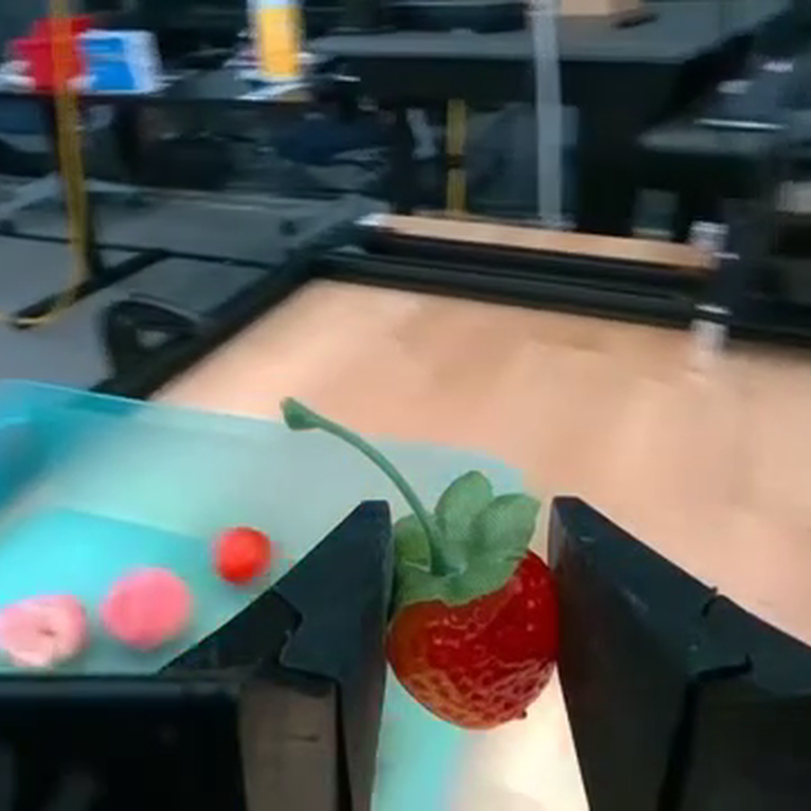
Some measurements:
**To shift a zoomed-in viewing window from the strawberry at pixel (474, 595) over to the fruit at pixel (244, 544), would the window move left or right?**
left

**Would the strawberry at pixel (474, 595) need a longer hook than the fruit at pixel (244, 544) to pull it in to the camera?**
no

**If I'm facing the camera, should I look to my right or left of the fruit at pixel (244, 544) to find the strawberry at pixel (474, 595)?**
left

